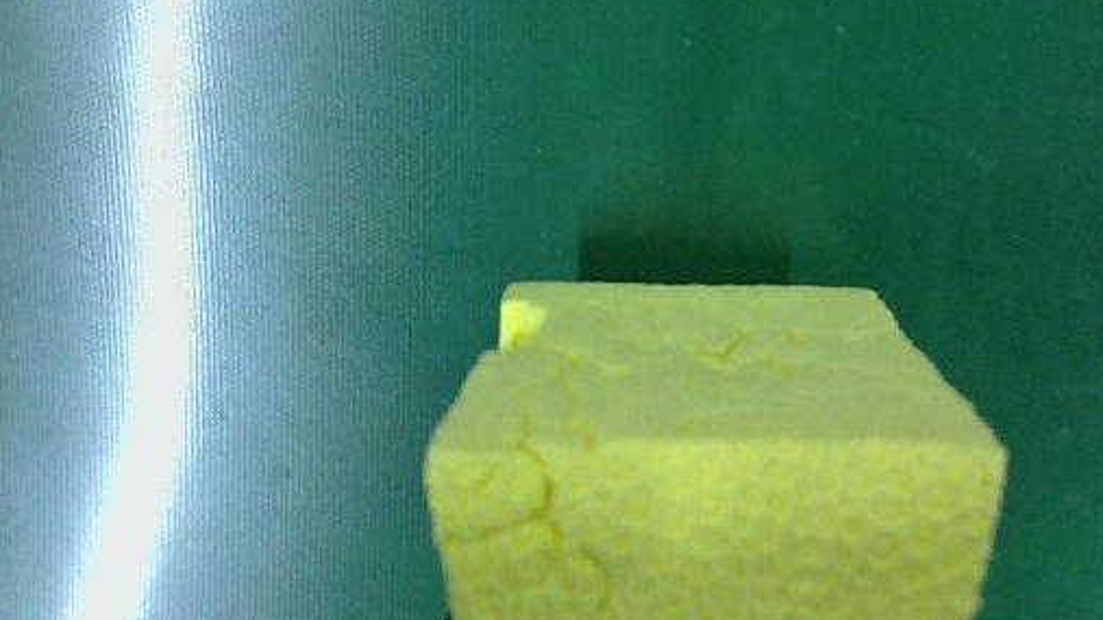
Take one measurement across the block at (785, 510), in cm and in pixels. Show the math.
True span ~ 6.2 cm
Edge pixels: (429, 510), (999, 510)
Span in the image = 999 - 429 = 570 px
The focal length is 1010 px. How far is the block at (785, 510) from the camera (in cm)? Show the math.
Depth = focal length * true span / span in the image = 1010 * 6.2 / 570 = 11.0 cm
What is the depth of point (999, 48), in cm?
16.9
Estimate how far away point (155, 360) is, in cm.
18.9
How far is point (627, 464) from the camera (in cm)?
10.6
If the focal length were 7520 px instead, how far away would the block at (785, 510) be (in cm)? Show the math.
Depth = focal length * true span / span in the image = 7520 * 6.2 / 570 = 81.8 cm
